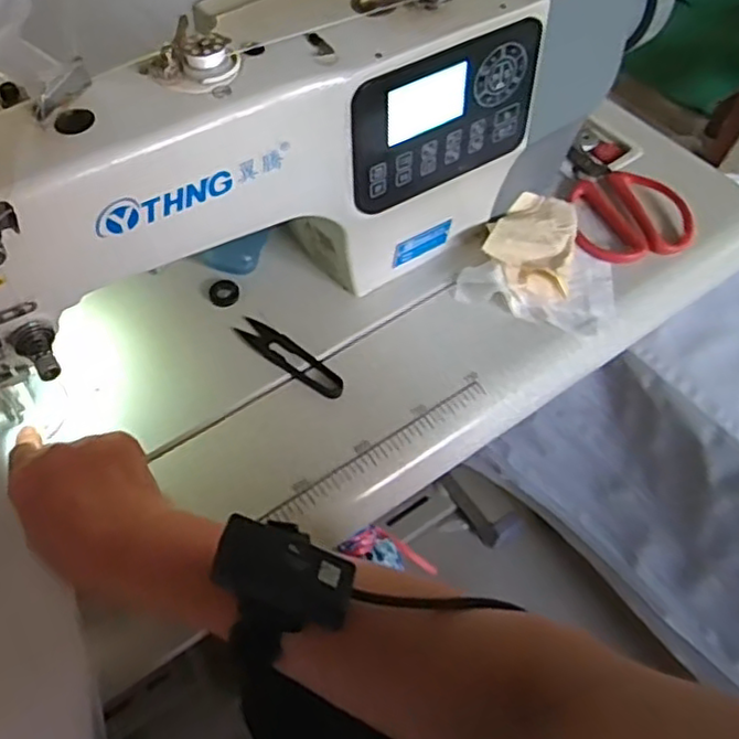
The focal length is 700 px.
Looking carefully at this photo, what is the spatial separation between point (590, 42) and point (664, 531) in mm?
620

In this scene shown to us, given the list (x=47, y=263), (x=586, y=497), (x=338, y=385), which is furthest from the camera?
(x=586, y=497)

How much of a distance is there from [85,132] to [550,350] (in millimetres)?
387

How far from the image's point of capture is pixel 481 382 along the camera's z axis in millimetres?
559

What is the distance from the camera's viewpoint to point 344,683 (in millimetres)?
395

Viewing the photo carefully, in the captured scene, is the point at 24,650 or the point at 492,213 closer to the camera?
the point at 24,650

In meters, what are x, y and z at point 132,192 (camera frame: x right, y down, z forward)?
(-0.130, -0.098, 0.363)

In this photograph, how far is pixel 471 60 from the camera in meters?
0.438

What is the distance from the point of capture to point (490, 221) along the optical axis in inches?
24.89

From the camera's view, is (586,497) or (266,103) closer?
(266,103)

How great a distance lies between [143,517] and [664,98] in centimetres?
186.1

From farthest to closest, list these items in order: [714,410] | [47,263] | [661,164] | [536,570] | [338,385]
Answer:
[536,570], [714,410], [661,164], [338,385], [47,263]

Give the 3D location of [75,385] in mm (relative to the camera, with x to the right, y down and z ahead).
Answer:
(-229, 10, 528)

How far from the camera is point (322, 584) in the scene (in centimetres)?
37.1

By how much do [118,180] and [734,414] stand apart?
0.699m

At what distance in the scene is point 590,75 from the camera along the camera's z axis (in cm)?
53.1

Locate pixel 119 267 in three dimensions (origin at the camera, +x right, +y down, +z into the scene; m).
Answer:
(-0.150, -0.062, 0.400)

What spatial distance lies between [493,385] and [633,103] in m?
1.585

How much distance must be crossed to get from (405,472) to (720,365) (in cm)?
47.1

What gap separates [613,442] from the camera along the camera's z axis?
0.933 meters

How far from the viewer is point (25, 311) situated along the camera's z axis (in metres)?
0.381

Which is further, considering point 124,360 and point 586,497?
point 586,497

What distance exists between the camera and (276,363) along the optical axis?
1.801 feet
